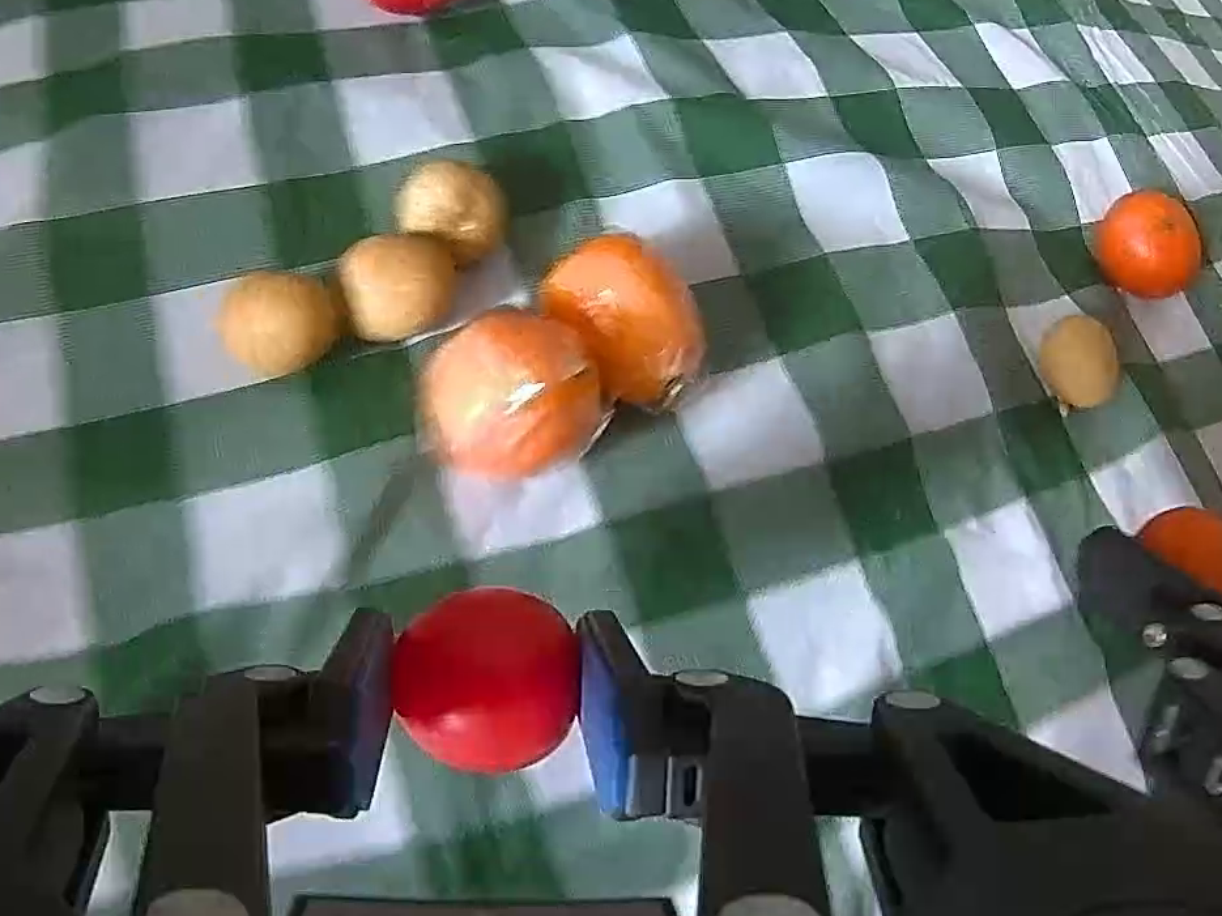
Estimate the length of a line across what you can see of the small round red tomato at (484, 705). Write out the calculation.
True size ≈ 2.8 cm
Opposite edges: (484, 587), (484, 774)
Size in pixels = 774 − 587 = 187 px
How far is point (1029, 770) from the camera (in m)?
0.08
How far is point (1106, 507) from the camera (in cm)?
23.3
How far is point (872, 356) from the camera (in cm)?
24.6
